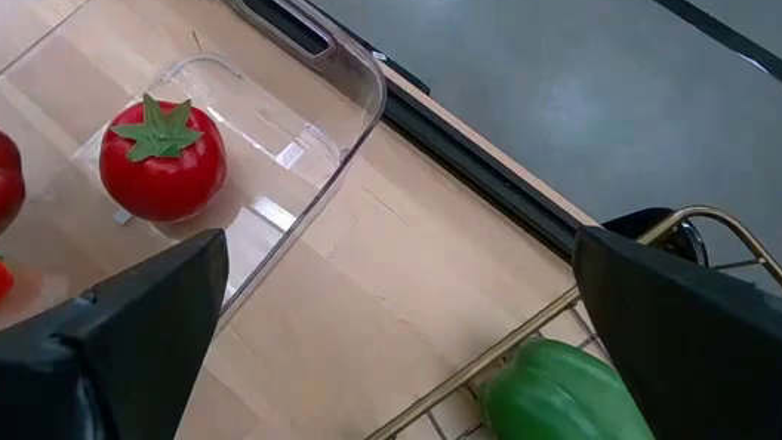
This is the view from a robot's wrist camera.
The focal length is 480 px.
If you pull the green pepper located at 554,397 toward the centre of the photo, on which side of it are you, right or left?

Left.

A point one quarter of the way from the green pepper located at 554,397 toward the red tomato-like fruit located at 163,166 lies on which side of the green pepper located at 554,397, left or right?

Left.

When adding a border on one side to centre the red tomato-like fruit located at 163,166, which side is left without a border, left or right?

Right.

